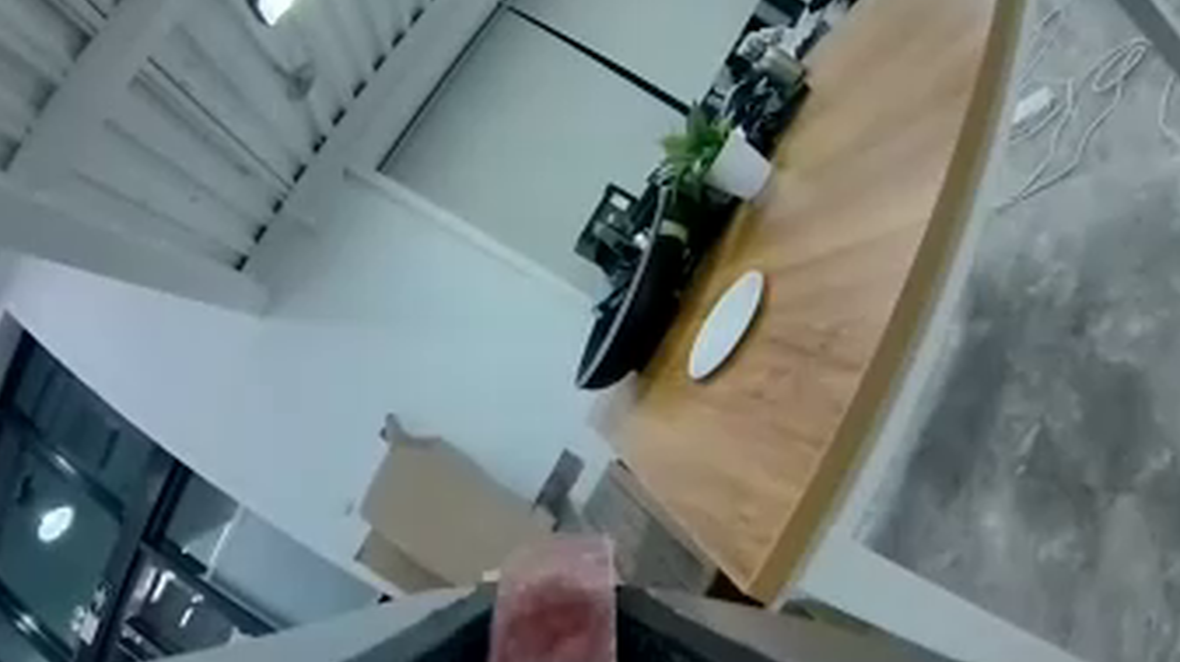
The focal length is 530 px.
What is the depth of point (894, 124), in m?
0.497
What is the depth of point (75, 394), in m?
3.407
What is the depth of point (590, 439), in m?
3.551
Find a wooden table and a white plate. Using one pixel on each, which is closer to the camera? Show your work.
Wooden table: at (887, 271), depth ≈ 38.3 cm
White plate: at (726, 327), depth ≈ 67.2 cm
Compare the depths: 38.3 < 67.2
Closer to the camera: wooden table
